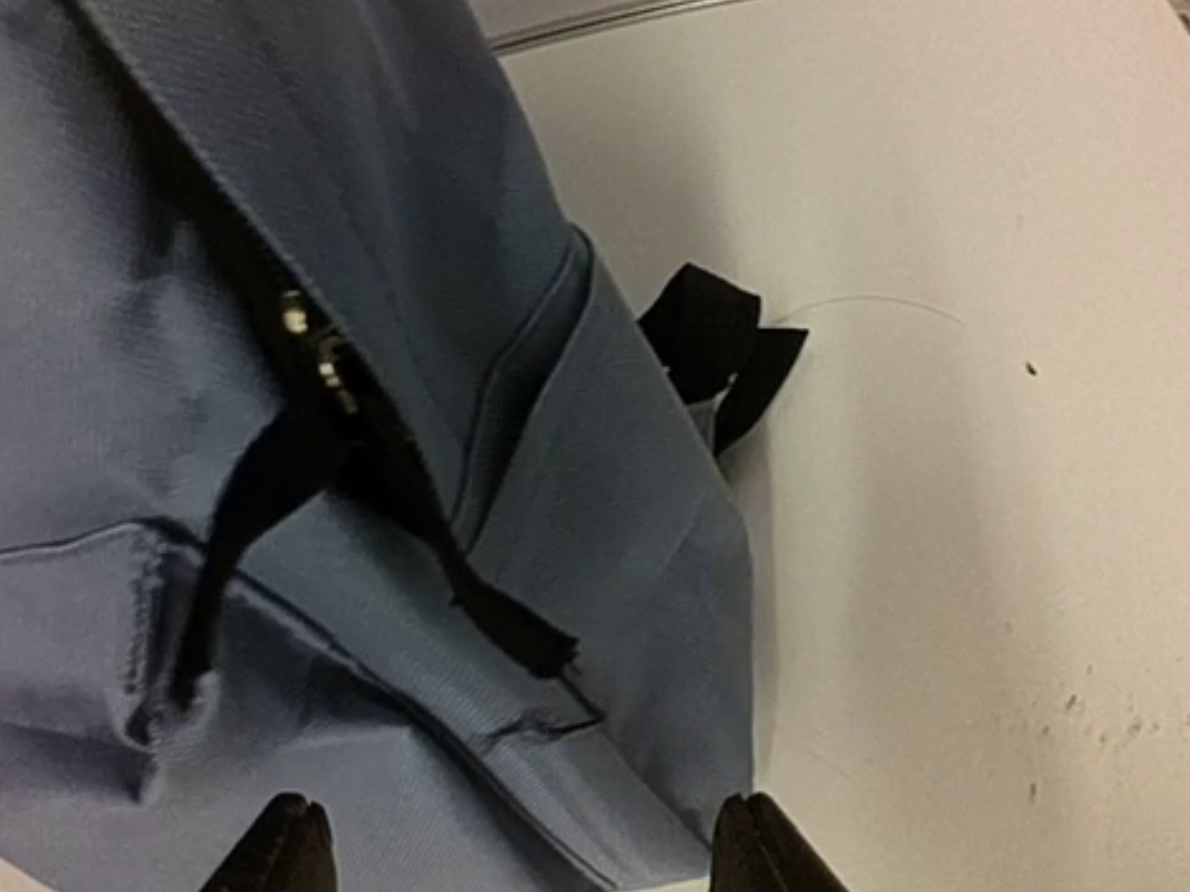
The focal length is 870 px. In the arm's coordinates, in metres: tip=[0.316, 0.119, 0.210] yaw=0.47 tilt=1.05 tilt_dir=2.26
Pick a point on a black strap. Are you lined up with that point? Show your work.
Black strap: pixel (726, 357)
Spot straight below the gripper: (770, 850)
Gap right in the picture ≈ 0.004 m
Gap up in the picture ≈ 0.193 m
Picture right, in the arm's axes = (cos(yaw), sin(yaw)) = (cos(0.47), sin(0.47)) = (0.892, 0.453)
Picture up, in the arm's axes = (-sin(yaw), cos(yaw)) = (-0.453, 0.892)
Move = gap right · picture right + gap up · picture up = 0.004 · (0.892, 0.453) + 0.193 · (-0.453, 0.892) = (-0.084, 0.174) m
Goal = tip + move = (0.316, 0.119) + (-0.084, 0.174) = (0.232, 0.293) m
Distance to move = √((-0.084)² + 0.174²) = 0.193 m
Lined up (within 0.02 m)? 0.193 ≥ 0.02, so no
